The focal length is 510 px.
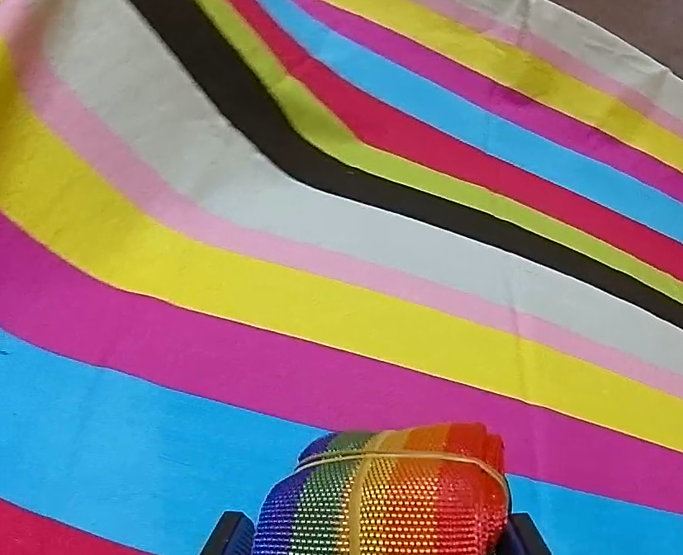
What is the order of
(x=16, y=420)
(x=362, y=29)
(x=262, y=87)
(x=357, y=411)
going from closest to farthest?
(x=16, y=420) → (x=357, y=411) → (x=262, y=87) → (x=362, y=29)

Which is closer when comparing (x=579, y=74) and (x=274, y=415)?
(x=274, y=415)

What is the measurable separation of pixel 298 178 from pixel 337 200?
28 mm

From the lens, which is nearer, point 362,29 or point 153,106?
point 153,106

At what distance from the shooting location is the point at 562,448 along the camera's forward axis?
8.15 inches

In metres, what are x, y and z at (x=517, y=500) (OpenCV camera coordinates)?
(0.071, 0.087, 0.180)

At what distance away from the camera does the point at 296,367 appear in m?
0.204

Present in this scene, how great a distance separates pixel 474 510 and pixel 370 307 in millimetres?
152

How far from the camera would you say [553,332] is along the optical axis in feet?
0.893

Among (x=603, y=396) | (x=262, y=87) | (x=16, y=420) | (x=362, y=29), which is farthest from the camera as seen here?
(x=362, y=29)

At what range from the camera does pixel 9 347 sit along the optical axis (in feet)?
0.568

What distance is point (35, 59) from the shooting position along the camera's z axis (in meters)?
0.192

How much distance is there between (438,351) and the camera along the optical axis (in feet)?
0.766

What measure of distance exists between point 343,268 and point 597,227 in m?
0.270

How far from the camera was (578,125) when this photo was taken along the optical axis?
48.8cm

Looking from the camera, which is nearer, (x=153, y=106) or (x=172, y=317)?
(x=172, y=317)

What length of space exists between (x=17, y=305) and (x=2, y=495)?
0.271 feet

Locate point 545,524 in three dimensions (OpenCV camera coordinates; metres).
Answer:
(0.082, 0.096, 0.174)

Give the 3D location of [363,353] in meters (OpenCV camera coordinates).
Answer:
(0.010, 0.033, 0.219)

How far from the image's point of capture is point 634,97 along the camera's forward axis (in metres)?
0.485

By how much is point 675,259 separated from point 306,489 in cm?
46.0

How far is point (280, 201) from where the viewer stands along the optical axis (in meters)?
0.291

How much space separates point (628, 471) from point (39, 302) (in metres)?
0.283
